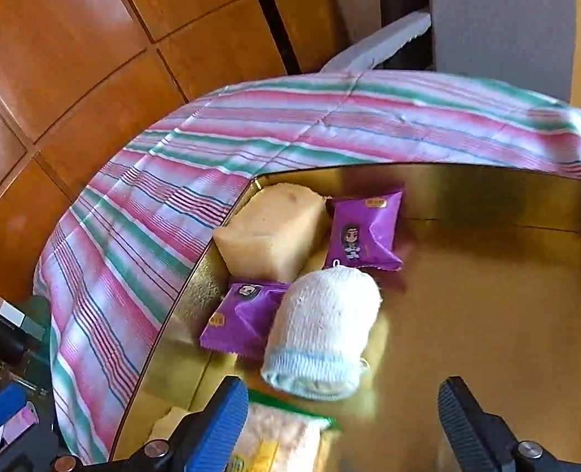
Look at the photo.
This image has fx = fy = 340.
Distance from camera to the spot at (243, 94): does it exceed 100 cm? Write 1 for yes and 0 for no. 0
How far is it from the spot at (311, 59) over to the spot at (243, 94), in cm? 64.7
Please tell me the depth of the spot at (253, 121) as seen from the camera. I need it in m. 0.480
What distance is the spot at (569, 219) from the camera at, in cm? 17.1
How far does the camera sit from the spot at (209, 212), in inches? 14.0
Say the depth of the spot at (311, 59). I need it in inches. 42.6
